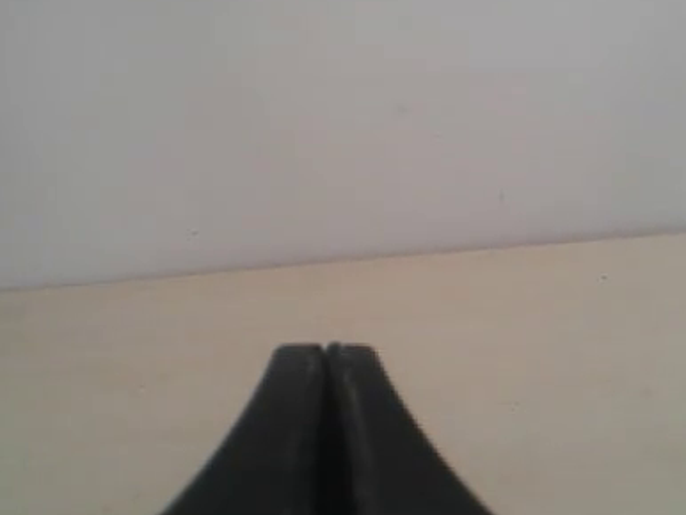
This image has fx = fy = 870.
How far does the table at (x=685, y=357) lie from the point of view of this shot?
0.577 m
From this vantage point, how far off is pixel (x=555, y=491)?
0.468 m
How far from the camera would you say pixel (x=521, y=189) is?
0.722 m
Where along the depth axis is pixel (x=182, y=476), counting from the camera?
0.486 m
